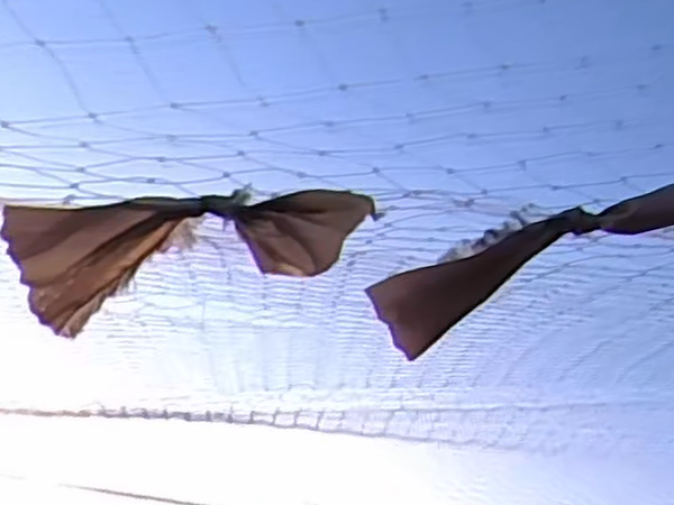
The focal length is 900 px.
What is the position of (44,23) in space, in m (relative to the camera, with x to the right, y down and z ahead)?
(-0.073, -0.058, 0.230)

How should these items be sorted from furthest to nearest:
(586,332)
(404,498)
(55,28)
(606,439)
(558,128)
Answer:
(404,498), (606,439), (586,332), (558,128), (55,28)

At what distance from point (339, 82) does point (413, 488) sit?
914 millimetres

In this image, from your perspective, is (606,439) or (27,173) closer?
(27,173)

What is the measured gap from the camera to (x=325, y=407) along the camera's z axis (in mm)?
820

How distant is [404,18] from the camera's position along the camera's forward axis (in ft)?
0.77

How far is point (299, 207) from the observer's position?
10.04 inches

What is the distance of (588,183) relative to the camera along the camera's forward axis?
28.3 cm

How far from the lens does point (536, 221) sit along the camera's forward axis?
30.6cm

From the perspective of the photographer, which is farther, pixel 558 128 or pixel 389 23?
pixel 558 128

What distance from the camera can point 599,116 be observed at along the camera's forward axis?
0.841 feet

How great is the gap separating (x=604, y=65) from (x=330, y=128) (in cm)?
7.6

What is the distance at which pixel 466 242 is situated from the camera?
1.027 ft

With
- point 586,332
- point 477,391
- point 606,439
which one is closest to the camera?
point 586,332

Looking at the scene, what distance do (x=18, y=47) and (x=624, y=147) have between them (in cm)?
17.1

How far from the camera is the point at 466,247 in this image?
315 mm

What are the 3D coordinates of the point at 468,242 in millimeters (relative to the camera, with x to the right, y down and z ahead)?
(46, -3, 313)

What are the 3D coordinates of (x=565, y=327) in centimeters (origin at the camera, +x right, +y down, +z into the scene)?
(13.6, 4.5, 53.5)

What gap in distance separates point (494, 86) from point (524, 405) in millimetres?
560

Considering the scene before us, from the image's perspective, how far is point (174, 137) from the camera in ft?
0.79

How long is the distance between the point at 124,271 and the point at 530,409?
0.57m

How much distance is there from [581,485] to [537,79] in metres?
0.77

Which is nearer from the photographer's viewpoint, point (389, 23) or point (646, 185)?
point (389, 23)
